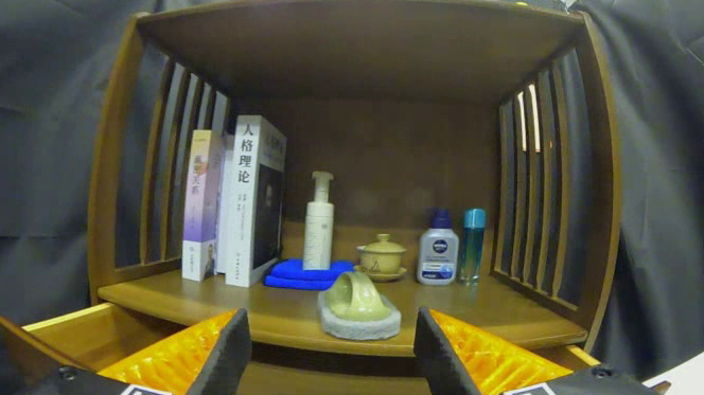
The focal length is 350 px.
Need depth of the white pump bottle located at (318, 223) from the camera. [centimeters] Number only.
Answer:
54.4
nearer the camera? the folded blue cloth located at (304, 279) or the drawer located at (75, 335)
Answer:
drawer
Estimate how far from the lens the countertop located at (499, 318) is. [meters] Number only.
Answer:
0.361
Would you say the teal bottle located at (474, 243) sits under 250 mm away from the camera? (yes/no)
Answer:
No
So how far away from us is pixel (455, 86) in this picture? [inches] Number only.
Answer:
21.7
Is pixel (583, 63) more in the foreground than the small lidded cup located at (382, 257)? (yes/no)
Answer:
Yes
